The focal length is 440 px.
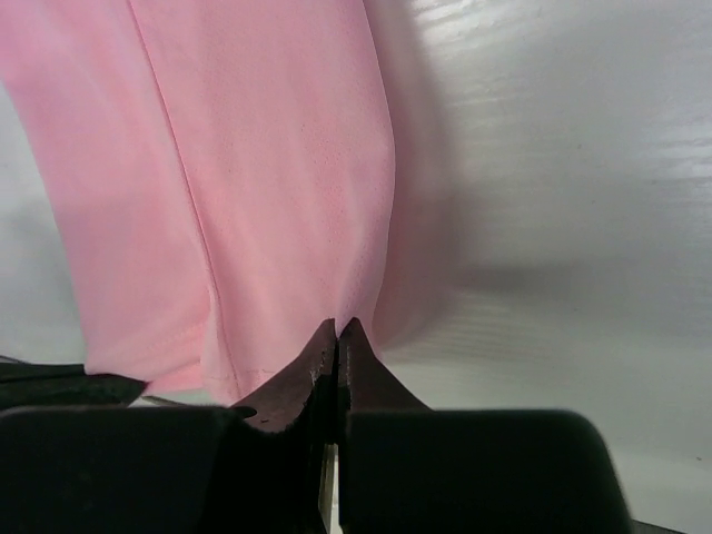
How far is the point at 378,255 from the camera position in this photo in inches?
6.16

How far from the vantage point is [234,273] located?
0.19 m

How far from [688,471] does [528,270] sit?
0.298 feet

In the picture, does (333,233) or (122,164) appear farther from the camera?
(122,164)

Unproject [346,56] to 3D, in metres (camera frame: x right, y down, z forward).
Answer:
(-0.004, -0.066, 0.135)

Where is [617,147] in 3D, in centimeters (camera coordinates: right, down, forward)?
(7.1, -3.3, 11.8)

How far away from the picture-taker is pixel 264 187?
168mm

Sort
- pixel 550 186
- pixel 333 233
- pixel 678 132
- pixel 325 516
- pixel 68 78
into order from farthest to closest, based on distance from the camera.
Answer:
pixel 68 78 > pixel 333 233 > pixel 550 186 > pixel 678 132 > pixel 325 516

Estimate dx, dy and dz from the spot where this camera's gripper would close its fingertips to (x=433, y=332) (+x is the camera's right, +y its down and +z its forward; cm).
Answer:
(3.6, 0.6, 3.1)

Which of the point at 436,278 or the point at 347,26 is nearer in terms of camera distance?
the point at 347,26

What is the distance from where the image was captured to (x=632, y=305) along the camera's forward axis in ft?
0.44

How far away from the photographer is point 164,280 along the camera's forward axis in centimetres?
21.7

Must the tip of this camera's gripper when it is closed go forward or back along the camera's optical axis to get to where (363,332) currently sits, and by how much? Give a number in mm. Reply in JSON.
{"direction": "back", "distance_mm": 20}

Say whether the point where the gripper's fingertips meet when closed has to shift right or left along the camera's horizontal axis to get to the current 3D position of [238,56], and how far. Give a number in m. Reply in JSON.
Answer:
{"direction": "left", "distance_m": 0.036}

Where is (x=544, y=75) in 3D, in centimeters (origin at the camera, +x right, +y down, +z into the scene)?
(5.1, -5.3, 11.9)

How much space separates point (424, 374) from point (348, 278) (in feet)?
0.21

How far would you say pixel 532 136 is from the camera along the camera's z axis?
0.13 m

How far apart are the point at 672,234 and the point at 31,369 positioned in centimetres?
27.5

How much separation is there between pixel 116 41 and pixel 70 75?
4.1 cm

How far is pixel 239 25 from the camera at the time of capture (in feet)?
0.48

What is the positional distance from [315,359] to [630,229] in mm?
97

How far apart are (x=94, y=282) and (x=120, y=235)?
36 mm

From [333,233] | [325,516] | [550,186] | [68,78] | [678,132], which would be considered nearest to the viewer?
[325,516]

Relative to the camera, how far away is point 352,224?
0.15 meters

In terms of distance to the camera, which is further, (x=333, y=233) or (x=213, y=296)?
(x=213, y=296)

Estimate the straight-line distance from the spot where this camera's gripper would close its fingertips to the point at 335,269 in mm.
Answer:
24

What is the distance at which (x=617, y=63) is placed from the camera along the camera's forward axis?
110 mm
